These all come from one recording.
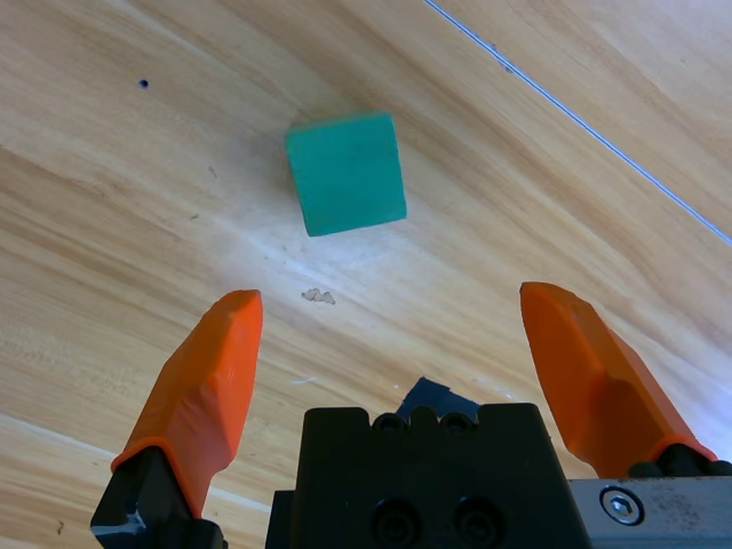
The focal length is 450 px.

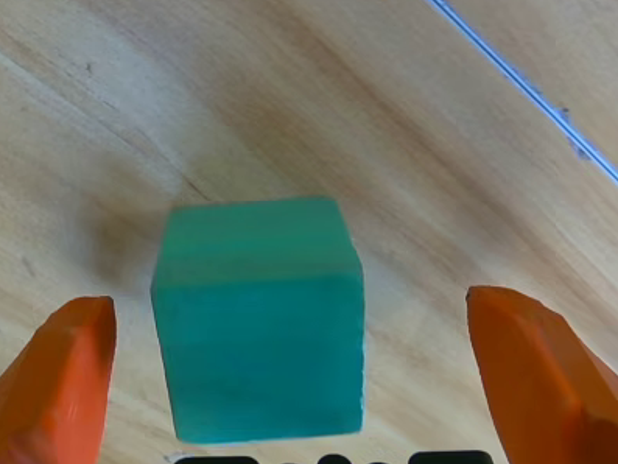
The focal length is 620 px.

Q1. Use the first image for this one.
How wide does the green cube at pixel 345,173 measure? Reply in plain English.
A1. About 1.6 inches, judging by the image.

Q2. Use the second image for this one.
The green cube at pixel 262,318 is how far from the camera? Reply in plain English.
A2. 4.6 inches or so.

